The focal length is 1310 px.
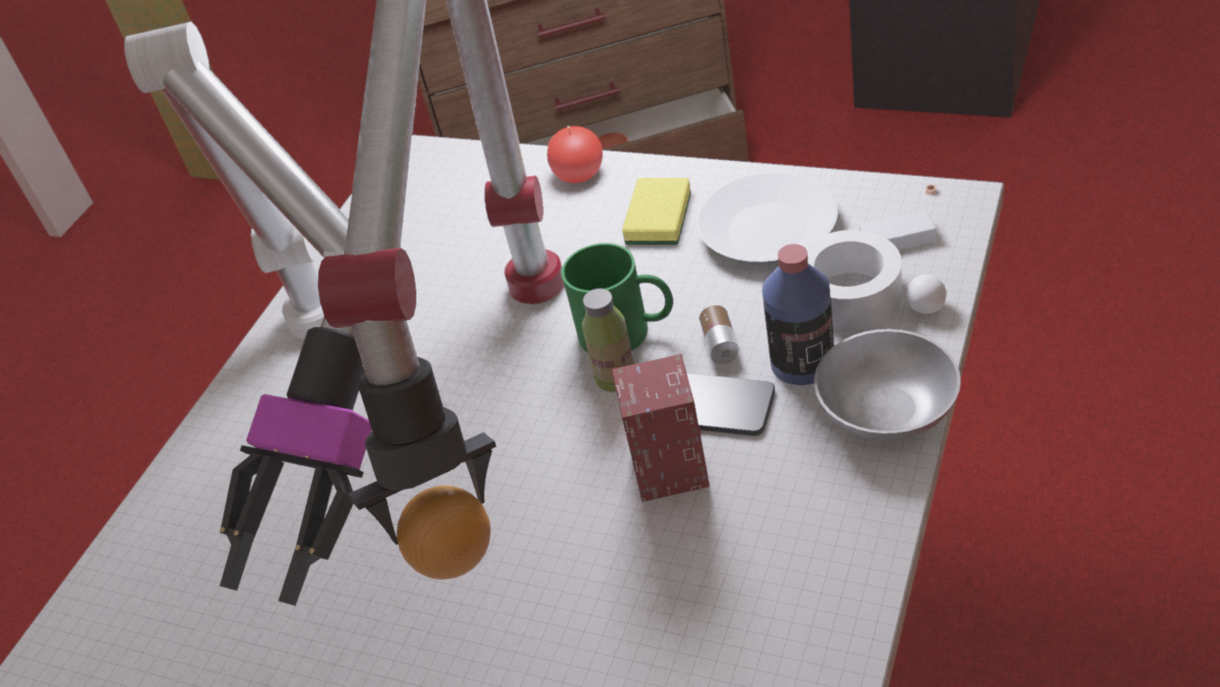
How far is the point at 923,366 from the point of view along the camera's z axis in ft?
4.44

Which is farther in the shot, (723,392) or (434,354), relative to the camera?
(434,354)

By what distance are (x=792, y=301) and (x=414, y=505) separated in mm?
474

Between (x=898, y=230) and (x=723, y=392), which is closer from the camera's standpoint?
(x=723, y=392)

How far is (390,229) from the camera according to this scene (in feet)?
3.18

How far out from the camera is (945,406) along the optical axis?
1.30 meters

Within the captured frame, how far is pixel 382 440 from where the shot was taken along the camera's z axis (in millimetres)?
987

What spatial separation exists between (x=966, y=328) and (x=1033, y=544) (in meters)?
0.71

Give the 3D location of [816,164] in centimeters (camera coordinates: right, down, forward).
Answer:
(43.3, -37.5, 274.0)

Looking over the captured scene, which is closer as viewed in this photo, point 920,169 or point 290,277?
point 290,277

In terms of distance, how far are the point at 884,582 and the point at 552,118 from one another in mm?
1637

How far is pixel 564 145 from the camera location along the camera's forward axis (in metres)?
1.67

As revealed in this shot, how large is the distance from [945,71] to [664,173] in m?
1.25

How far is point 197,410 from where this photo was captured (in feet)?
4.99

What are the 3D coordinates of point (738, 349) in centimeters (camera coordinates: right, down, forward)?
(13.9, 0.6, 141.8)

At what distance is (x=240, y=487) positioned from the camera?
3.871ft

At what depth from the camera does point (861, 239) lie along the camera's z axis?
146.6cm
